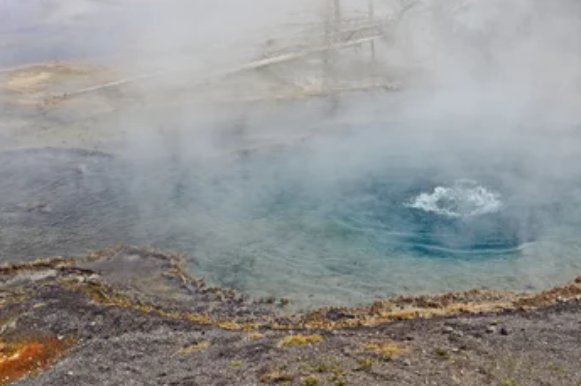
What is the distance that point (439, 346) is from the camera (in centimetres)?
672

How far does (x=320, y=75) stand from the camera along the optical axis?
16286 millimetres

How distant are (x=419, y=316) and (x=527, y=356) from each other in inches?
47.9

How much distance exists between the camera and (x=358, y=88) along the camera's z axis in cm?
1508

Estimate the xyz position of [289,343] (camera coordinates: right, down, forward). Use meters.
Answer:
(0.00, 1.19, 7.02)

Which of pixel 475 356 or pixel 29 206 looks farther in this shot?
pixel 29 206

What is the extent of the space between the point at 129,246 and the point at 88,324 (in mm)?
1720

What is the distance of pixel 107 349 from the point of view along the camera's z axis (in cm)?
725

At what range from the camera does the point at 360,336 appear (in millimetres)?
7070

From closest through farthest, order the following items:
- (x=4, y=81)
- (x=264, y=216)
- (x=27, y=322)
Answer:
(x=27, y=322)
(x=264, y=216)
(x=4, y=81)

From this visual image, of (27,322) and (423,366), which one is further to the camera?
(27,322)

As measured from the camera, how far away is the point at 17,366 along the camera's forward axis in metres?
7.27

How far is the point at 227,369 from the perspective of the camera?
261 inches

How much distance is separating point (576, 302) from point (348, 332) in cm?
200

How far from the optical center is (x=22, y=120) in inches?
572

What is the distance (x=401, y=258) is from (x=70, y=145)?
6.12m

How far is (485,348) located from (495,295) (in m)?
1.30

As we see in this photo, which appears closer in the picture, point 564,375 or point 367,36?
point 564,375

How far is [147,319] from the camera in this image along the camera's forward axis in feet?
25.4

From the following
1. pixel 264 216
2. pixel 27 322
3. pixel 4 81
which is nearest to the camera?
pixel 27 322

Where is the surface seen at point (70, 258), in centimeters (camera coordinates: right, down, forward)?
(-228, 68, 920)

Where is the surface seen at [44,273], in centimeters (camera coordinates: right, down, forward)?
(-246, 81, 891)

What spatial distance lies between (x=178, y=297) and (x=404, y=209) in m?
3.01
